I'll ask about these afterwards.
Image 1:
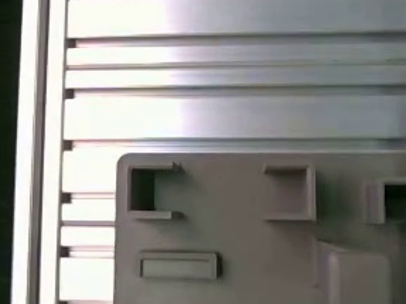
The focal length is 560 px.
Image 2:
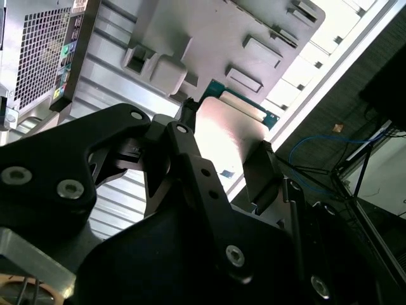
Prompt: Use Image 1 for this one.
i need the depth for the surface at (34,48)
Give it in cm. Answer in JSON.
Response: {"value_cm": 44.1}

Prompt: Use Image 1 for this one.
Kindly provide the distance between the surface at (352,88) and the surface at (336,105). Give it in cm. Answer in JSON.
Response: {"value_cm": 1.8}

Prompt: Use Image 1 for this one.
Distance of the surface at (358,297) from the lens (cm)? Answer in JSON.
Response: {"value_cm": 25.9}

